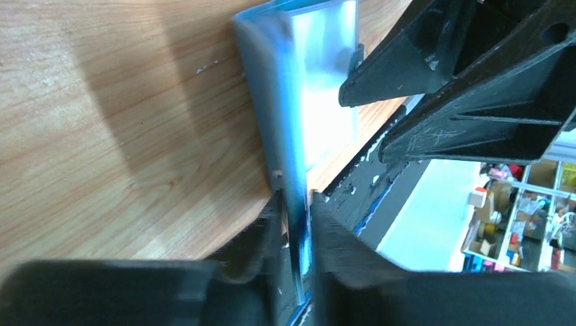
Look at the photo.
The camera's distance to the spot at pixel 81,247 comes out to 5 inches.
Between the spot at pixel 395,197 and the spot at pixel 519,220, the one that lies farther from the camera is the spot at pixel 519,220.
The estimated depth of the spot at pixel 501,212 from the camera is 176 inches.
From the lens, the spot at pixel 323,57 is about 7 inches away.
Along the camera's viewing axis, the spot at pixel 245,135 is 7 inches out.
The distance separating the spot at pixel 339,29 and the spot at pixel 81,247 is roughly 6 inches.
